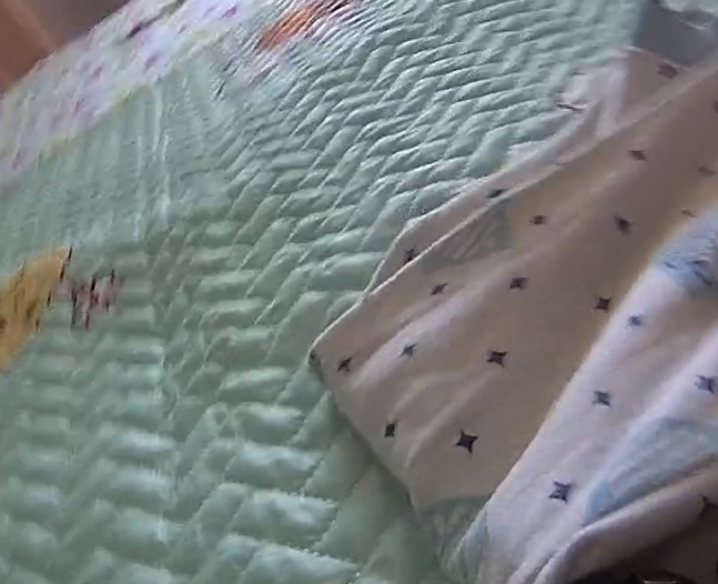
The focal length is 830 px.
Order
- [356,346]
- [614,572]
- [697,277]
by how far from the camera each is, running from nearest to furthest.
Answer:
[614,572]
[697,277]
[356,346]

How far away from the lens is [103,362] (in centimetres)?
32.1

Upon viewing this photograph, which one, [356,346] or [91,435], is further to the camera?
[91,435]

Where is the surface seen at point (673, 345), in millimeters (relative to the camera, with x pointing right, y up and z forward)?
(59, -9, 147)

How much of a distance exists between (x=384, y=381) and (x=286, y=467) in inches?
1.63

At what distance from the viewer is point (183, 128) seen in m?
0.525

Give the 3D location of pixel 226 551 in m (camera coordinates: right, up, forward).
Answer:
(-0.032, -0.065, 0.201)

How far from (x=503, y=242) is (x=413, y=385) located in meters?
0.042

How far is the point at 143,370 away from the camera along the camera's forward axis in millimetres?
301

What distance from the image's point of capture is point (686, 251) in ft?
0.532

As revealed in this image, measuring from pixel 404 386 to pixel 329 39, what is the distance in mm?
364

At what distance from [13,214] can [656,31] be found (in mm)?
516

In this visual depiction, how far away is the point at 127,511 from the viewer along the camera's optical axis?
0.237 m

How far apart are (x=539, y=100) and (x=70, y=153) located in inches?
18.85

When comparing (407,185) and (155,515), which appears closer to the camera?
(155,515)

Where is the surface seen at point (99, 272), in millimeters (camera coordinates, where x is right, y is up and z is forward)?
(-124, 10, 387)

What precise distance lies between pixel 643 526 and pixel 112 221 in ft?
1.300

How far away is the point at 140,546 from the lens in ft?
0.720

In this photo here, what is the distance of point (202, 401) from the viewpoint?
26.3cm

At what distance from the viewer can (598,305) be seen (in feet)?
0.574

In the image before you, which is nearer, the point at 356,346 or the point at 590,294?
the point at 590,294

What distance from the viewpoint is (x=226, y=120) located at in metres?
0.475

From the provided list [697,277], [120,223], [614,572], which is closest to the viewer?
[614,572]
